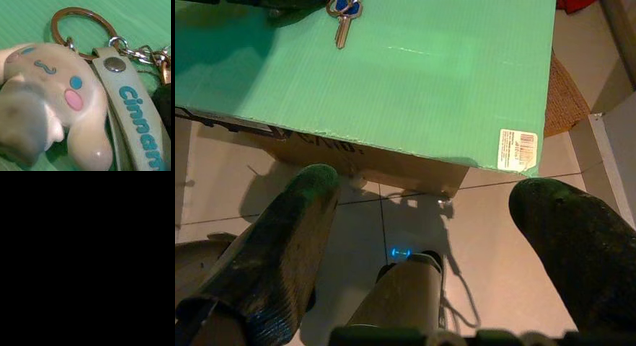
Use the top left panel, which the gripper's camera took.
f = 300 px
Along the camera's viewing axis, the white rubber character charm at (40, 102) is 0.085 metres out.
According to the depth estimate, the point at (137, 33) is 0.123 metres from the camera.
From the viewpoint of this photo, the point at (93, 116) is 0.089 metres away.
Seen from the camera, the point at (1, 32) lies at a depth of 0.112 metres.
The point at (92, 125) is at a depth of 0.087 metres.
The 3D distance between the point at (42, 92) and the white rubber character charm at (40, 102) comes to 0.003 metres.
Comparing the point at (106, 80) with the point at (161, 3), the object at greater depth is the point at (161, 3).
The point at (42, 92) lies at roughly 0.086 metres from the camera.
